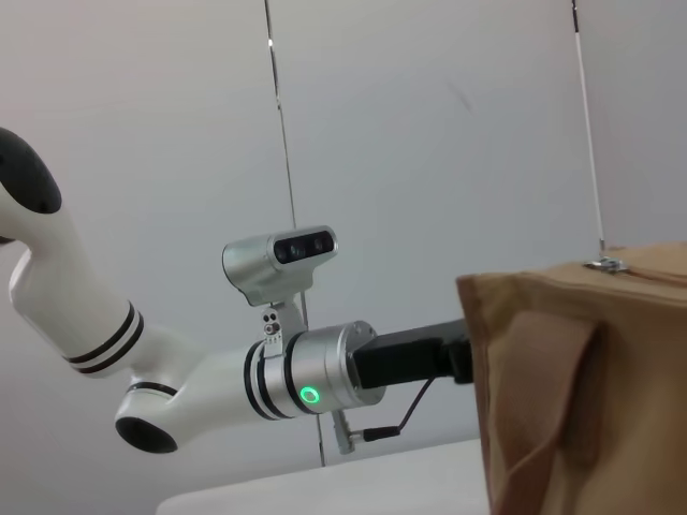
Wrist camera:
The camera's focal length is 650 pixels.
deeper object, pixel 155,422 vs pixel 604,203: pixel 604,203
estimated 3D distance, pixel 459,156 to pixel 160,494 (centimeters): 54.6
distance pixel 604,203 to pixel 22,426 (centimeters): 75.1
